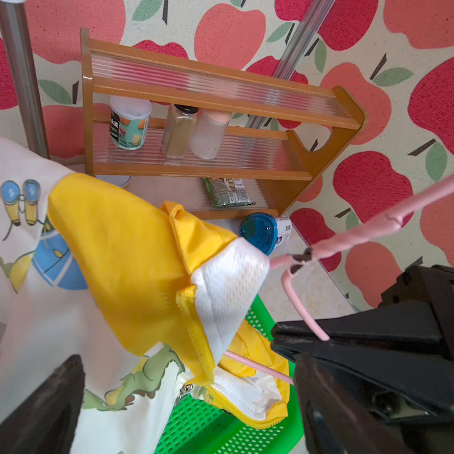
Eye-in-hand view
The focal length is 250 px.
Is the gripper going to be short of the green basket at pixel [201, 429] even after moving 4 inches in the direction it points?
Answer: yep
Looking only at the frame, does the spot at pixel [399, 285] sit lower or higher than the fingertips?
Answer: higher
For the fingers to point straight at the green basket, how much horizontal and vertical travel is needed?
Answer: right 0.7 inches and down 14.0 inches
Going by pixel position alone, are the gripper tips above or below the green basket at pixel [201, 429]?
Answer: above
